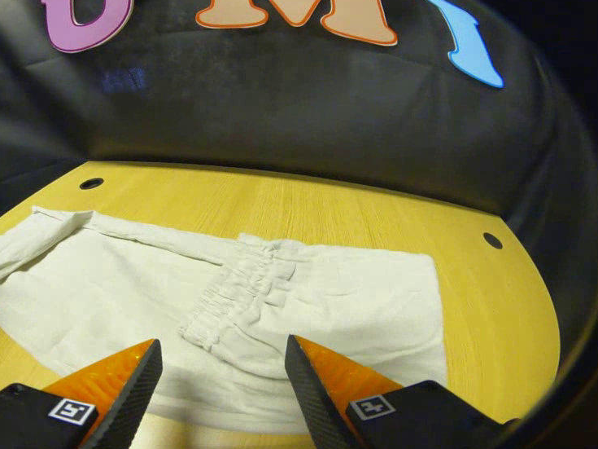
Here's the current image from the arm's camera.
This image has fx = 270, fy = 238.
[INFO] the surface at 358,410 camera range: 7 centimetres.
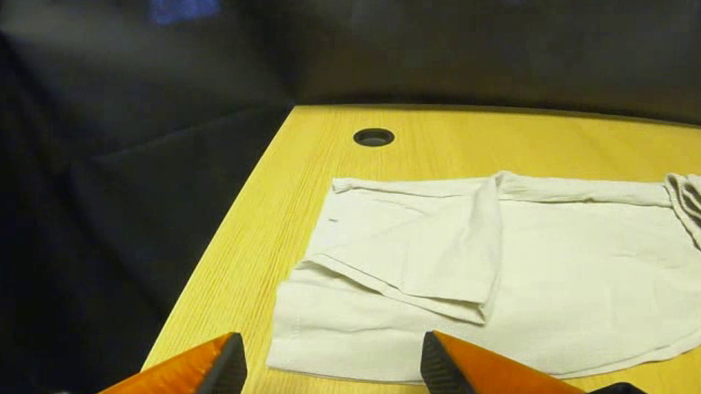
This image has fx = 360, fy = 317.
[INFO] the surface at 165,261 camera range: 66 centimetres.
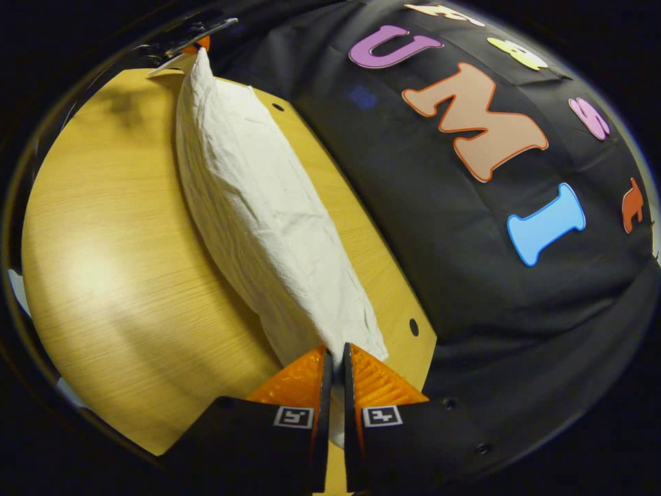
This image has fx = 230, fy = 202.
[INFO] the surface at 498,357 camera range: 54 centimetres.
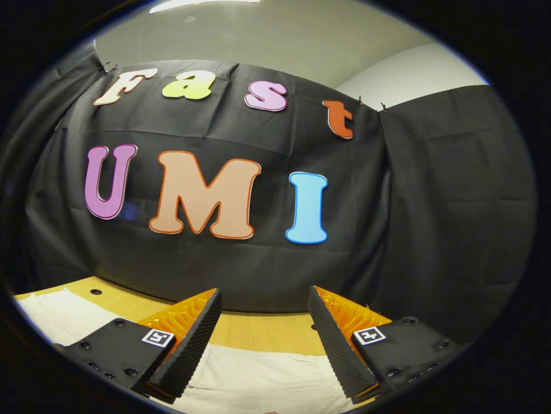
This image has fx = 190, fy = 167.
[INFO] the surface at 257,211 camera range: 63 centimetres.
